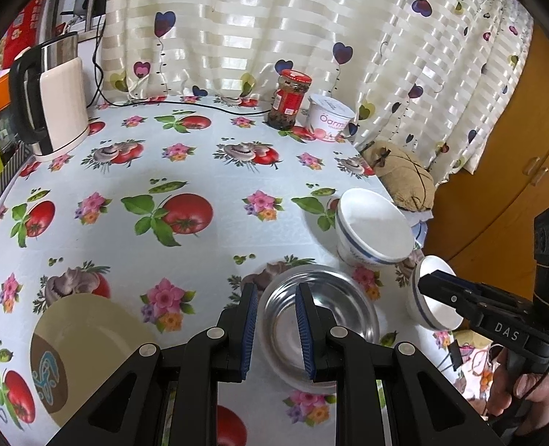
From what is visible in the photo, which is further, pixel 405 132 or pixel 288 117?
pixel 405 132

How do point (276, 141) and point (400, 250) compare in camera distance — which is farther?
point (276, 141)

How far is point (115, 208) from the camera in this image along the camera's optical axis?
9.50 inches

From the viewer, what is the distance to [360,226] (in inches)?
11.00

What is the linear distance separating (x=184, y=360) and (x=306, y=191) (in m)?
0.32

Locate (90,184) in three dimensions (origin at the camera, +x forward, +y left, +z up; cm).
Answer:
(25.0, 27.5, 6.2)

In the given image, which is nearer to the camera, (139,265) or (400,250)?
(139,265)

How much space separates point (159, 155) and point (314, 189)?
26.4 centimetres

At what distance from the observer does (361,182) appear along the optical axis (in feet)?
1.41

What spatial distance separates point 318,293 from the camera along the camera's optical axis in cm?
22.8

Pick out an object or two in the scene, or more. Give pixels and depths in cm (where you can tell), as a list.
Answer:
- steel bowl (280, 332): 20.9 cm
- tablecloth (217, 192): 30.4 cm
- curtain (312, 32)

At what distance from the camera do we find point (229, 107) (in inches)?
19.63

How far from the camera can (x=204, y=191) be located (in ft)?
0.98

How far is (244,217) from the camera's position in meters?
0.29

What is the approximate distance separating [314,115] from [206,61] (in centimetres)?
28.6

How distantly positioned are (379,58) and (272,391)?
661mm

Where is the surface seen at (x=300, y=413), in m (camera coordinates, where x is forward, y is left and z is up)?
(0.158, -0.025, -0.183)

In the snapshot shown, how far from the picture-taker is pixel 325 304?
23.2 centimetres
